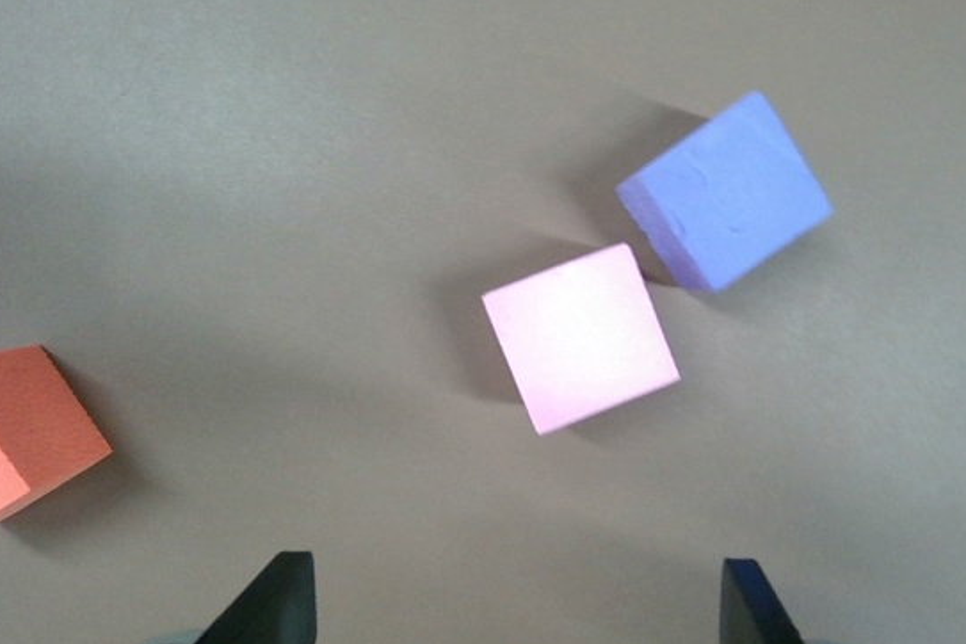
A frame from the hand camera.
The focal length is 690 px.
Query: If you're looking at the pink block near (579, 331) in the image and want to look at the light blue block near (732, 191) next, which way do you shift your gaze, left or right?
Result: Right.
Query: Told to pick the object farther left in the photo, which should the robot choose: the light blue block near (732, 191) or the pink block near (579, 331)?
Result: The pink block.
